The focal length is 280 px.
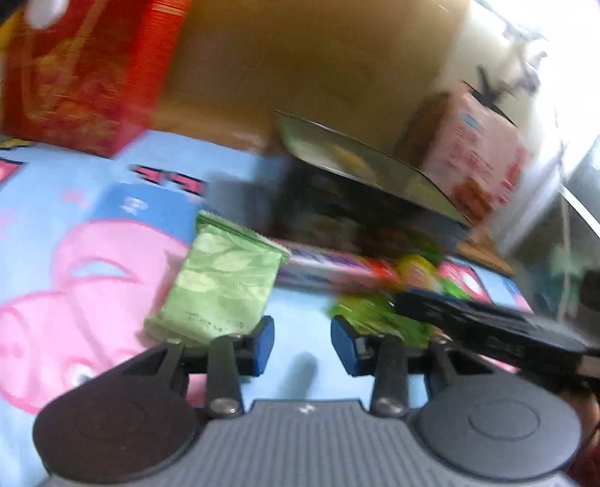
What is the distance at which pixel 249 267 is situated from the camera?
0.149m

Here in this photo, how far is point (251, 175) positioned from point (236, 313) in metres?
0.216

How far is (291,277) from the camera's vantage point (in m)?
0.203

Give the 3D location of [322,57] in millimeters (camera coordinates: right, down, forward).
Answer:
(20, -261, 297)

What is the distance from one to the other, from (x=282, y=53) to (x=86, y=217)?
0.967ft

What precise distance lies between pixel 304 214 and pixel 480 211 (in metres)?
0.374

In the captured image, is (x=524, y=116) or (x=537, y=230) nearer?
(x=524, y=116)

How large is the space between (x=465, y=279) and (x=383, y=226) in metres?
0.230

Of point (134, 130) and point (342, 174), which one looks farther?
point (134, 130)

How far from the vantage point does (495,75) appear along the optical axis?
1.098 ft

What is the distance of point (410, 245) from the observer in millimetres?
238

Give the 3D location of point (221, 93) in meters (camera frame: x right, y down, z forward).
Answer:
(-0.113, -0.219, 0.313)

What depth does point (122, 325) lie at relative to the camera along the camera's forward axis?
129 millimetres

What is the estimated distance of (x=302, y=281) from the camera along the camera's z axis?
20.9 centimetres

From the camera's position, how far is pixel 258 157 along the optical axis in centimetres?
35.4

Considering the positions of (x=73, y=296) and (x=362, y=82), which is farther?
(x=362, y=82)

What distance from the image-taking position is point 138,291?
0.149 m

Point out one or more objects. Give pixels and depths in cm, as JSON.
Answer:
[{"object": "light green snack packet", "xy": [221, 284], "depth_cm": 13.7}]
